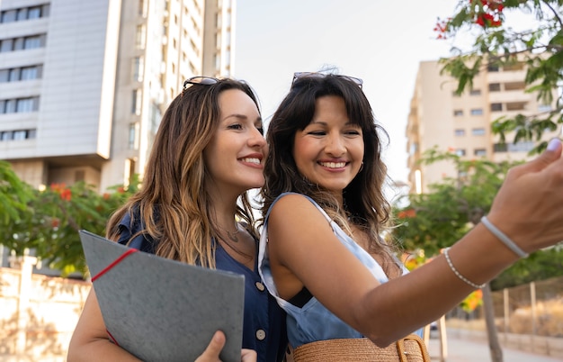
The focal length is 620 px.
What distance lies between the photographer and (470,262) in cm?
115

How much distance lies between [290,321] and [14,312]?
10032 mm

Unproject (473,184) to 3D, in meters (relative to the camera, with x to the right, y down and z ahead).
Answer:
(4.27, 0.07, 13.77)

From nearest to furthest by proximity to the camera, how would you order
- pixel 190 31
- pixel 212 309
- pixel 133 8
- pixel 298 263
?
1. pixel 212 309
2. pixel 298 263
3. pixel 133 8
4. pixel 190 31

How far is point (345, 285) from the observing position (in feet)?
4.50

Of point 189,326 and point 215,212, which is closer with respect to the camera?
point 189,326

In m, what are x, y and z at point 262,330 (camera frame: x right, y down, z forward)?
(-0.06, 0.49, 2.04)

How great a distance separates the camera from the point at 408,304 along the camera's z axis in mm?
1217

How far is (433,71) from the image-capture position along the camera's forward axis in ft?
168

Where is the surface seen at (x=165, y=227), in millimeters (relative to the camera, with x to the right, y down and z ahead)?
(-378, 151, 2023)

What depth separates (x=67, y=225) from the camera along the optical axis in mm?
12922

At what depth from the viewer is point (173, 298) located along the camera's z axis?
4.11 feet

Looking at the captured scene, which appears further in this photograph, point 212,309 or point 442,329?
point 442,329

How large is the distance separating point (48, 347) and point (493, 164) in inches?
401

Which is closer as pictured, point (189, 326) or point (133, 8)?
point (189, 326)

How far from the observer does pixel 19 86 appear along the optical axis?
107 ft

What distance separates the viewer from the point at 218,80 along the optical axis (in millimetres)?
2471

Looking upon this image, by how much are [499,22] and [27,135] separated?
31504 mm

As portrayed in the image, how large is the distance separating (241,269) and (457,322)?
29504 millimetres

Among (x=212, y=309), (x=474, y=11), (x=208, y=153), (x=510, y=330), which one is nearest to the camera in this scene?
(x=212, y=309)

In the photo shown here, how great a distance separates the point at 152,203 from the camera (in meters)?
2.12

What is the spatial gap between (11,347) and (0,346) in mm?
294

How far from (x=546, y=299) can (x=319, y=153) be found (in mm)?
14818
